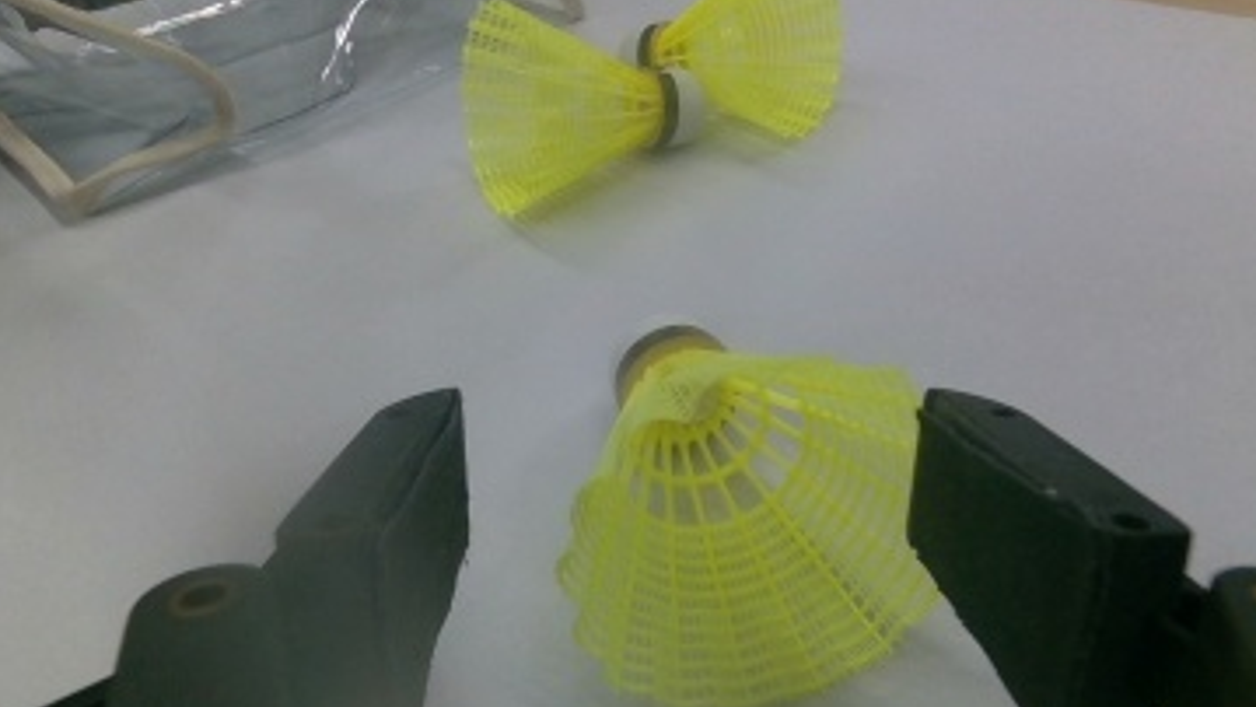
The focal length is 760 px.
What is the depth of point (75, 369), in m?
0.212
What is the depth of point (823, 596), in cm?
13.8
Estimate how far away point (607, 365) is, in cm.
19.3
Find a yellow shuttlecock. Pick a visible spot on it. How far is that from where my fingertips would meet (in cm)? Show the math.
Where the fingertips would meet: at (681, 436), depth ≈ 11.2 cm
Yellow shuttlecock: at (746, 533), depth ≈ 15.0 cm
Ahead = object depth − fingertip depth = 15.0 − 11.2 = 3.8 cm
Right of the fingertips ≈ 1.6 cm
Down from the fingertips ≈ 2.1 cm
Straight-line distance = √(ahead² + right² + down²) = √(3.8² + 1.6² + 2.1²) = 4.6 cm
